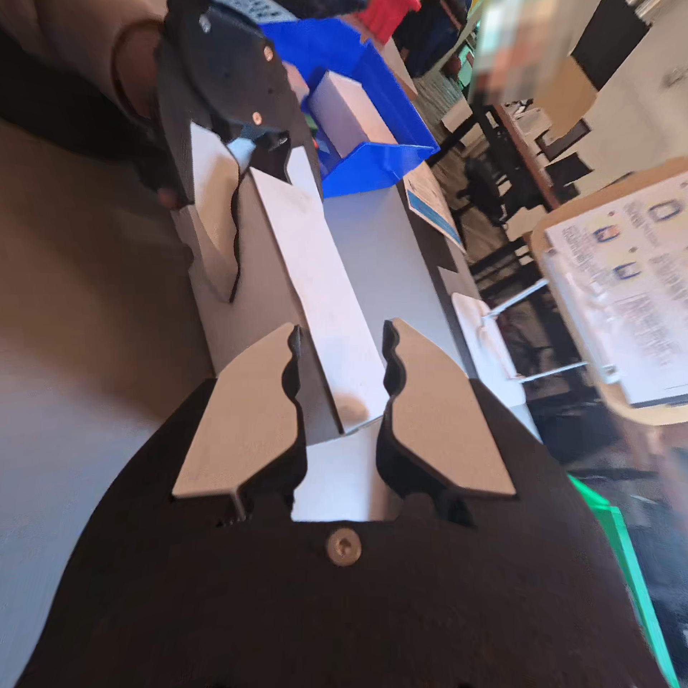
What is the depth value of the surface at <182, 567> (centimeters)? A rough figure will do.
5 centimeters

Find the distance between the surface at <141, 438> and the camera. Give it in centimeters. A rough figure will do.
17 centimeters

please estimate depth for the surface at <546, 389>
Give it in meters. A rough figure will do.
2.82 meters

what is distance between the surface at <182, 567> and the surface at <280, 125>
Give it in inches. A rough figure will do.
9 inches

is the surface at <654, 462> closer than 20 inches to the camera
Nope

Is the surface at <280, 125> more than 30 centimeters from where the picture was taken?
Nope

